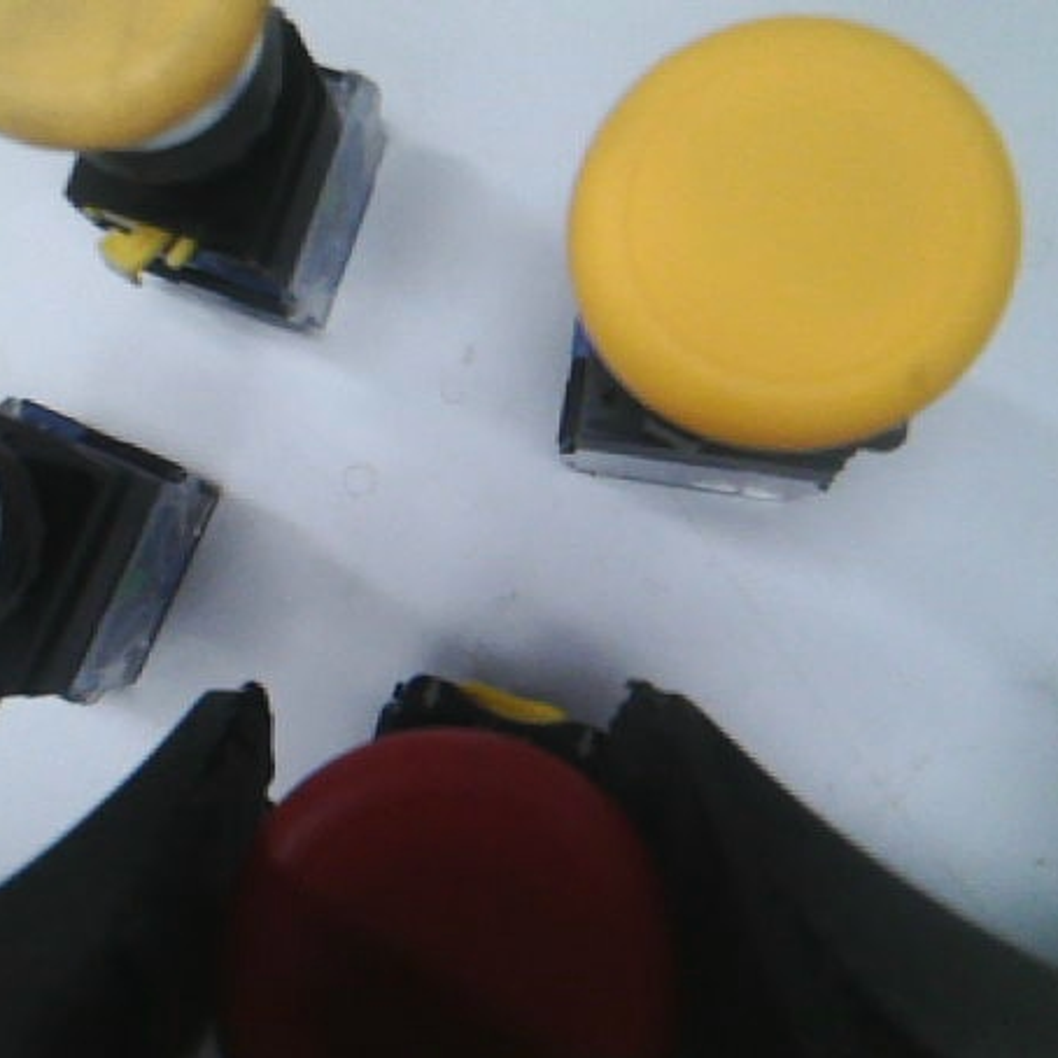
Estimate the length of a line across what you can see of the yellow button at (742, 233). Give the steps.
Physical size: about 3.8 cm
Edges: (572, 233), (1019, 233)
Apparent size = 1019 - 572 = 447 px
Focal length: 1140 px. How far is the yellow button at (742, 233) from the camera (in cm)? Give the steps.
Depth = focal length * physical size / apparent size = 1140 * 3.8 / 447 = 9.7 cm
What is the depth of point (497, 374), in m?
0.178
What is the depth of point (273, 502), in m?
0.180
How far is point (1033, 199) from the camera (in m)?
0.172
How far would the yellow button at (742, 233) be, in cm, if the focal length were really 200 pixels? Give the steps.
Depth = focal length * physical size / apparent size = 200 * 3.8 / 447 = 1.7 cm
